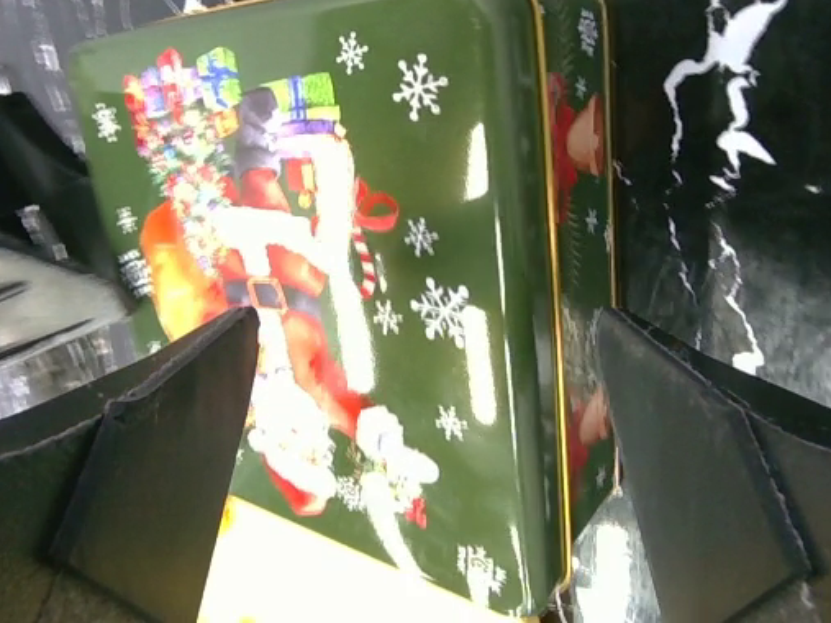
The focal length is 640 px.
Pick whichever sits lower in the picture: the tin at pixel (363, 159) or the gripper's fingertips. the gripper's fingertips
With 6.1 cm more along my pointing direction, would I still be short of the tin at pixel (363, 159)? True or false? false
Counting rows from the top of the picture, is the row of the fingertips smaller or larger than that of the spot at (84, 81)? larger
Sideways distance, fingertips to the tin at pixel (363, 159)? left by 1.5 cm
